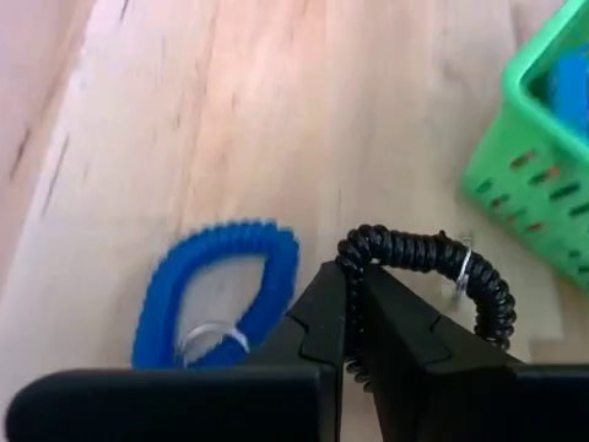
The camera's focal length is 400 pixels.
Question: Which is nearest the camera out of pixel <211, 187> and the black coil near <354, 265>?
Answer: the black coil near <354, 265>

Question: Work out whether pixel <22, 219> or pixel <149, 36> is the more distant one.
Answer: pixel <149, 36>

Question: Pixel <254, 286> and pixel <211, 92>: which of them is farther from the lens?
Answer: pixel <211, 92>

Question: Does the camera see pixel <340, 318> from a shorter distance than pixel <70, 324>?
Answer: yes

Question: What is the direct line distance between the black coil near <354, 265> and pixel <149, 36>?
Answer: roughly 0.124 m

